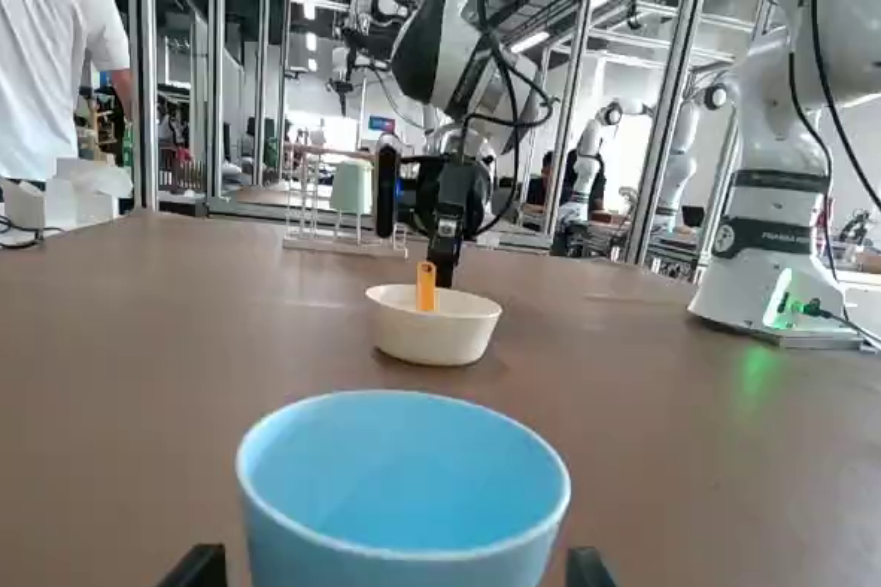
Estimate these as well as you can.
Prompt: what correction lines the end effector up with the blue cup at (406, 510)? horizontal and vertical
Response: Right: 0.1 centimetres / up: 0.5 centimetres

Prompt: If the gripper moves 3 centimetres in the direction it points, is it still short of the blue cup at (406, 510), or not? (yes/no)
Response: No

